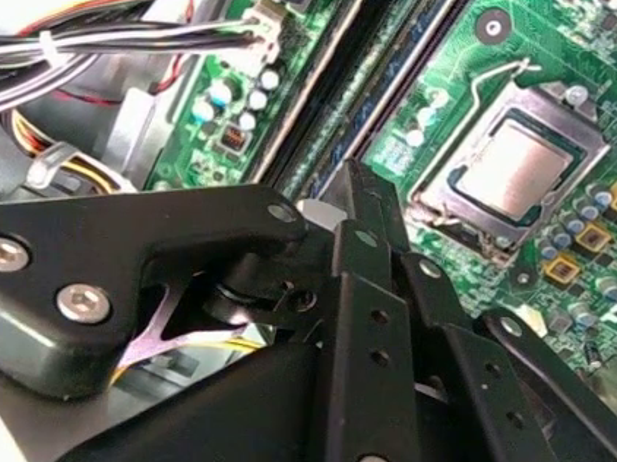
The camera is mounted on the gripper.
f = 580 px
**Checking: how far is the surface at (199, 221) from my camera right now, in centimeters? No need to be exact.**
10

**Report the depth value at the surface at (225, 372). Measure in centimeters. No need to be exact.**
8

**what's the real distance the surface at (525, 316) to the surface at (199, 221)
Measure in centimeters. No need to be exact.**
19

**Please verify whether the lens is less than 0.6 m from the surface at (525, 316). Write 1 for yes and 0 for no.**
1

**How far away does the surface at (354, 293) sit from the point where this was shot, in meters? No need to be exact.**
0.10

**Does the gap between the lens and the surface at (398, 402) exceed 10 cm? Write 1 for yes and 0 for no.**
0

